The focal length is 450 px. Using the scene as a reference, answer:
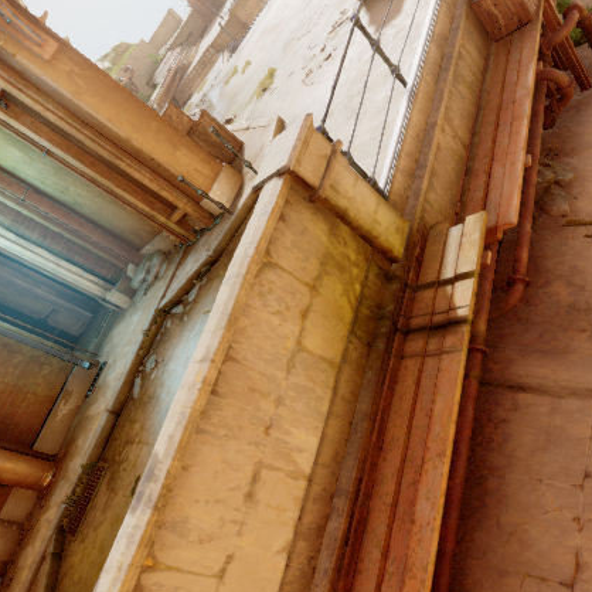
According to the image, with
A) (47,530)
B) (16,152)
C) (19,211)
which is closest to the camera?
(47,530)

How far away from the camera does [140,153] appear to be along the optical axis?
25.4 ft

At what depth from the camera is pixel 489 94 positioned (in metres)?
6.03

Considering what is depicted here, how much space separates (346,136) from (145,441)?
16.4 ft

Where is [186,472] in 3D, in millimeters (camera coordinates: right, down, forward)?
(-690, 1132, 2868)

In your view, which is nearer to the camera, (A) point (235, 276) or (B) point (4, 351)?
(A) point (235, 276)

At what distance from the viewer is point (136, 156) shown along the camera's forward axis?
7.81 meters

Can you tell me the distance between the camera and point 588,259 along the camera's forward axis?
17.1 ft

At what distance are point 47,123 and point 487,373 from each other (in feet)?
24.4

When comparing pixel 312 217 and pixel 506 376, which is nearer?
pixel 312 217

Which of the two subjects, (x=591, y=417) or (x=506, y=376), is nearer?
(x=591, y=417)

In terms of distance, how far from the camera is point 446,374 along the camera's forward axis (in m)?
3.57

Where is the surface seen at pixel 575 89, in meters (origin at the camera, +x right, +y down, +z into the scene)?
(4.59, -3.34, 7.36)

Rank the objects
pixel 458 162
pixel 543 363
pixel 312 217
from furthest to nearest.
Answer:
pixel 458 162
pixel 543 363
pixel 312 217

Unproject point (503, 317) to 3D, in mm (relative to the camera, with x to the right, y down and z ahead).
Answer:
(2474, 270, 5178)

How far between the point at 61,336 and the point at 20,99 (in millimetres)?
12351

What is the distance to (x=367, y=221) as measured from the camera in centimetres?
426

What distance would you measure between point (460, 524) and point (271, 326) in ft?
8.72

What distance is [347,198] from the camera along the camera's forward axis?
4150 mm

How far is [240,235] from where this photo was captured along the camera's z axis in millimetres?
7611

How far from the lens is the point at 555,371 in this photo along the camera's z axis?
4.50m

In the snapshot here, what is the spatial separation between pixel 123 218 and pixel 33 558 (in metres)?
6.14

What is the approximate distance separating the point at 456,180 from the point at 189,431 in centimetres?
425
